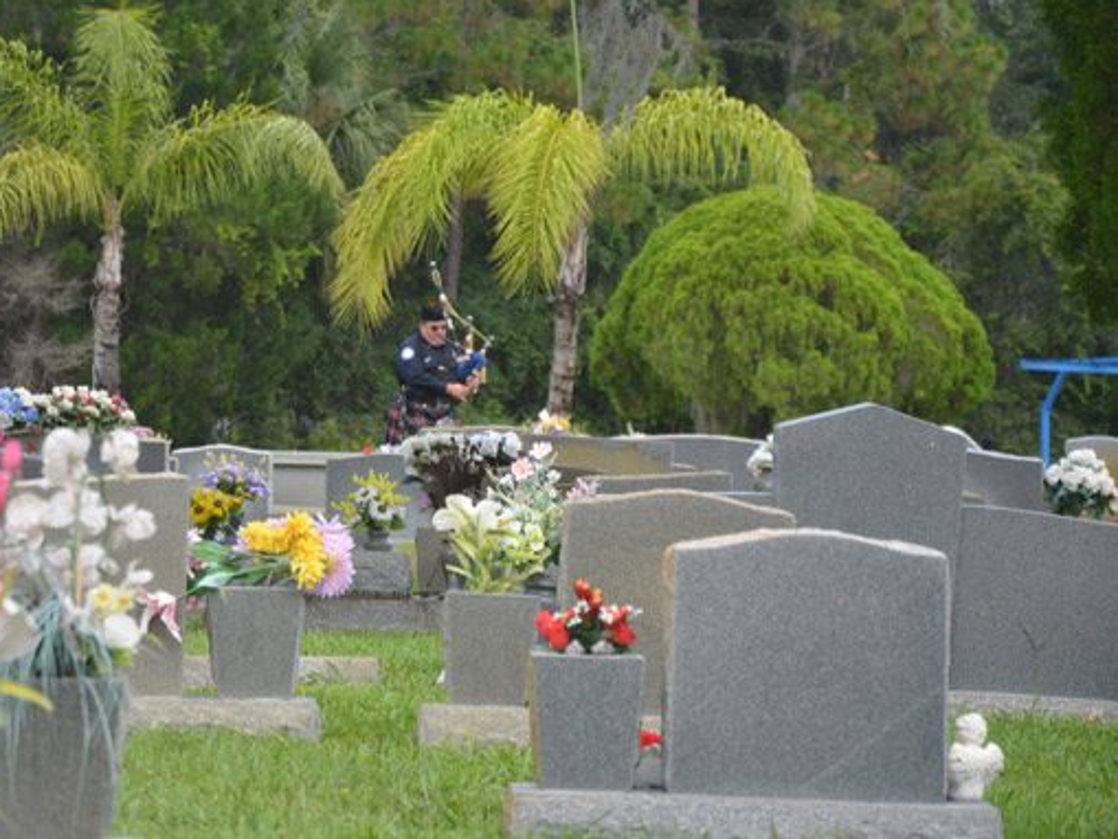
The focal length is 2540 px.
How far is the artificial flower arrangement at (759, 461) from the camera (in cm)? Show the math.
Endpoints: (770, 434), (754, 483)
True size ~ 34.3 cm
Size in pixels = sqrt((770 - 754)**2 + (483 - 434)**2) = 52 px
Distance from the camera = focal length * true size / size in pixels = 2540 * 34.3 / 52 = 1675.4 cm
